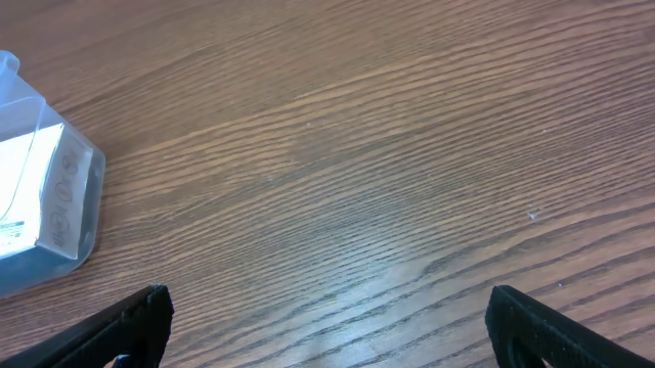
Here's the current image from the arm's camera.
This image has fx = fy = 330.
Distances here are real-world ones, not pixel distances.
The distance from pixel 477,17 to pixel 158,321 is 0.322m.
Between pixel 503,304 and pixel 477,17, the more distant from the lens is pixel 477,17.
The vector from pixel 503,304 to pixel 106,326 has a length of 0.094m.
Between pixel 331,264 and pixel 158,321, the one more in the foreground is pixel 158,321.
distance from pixel 263,78 to pixel 255,199 is roughly 0.127m
Pixel 106,326 has a depth from the camera of 0.069m.
How much farther pixel 263,78 is than pixel 255,199 from the camera: 0.068m.
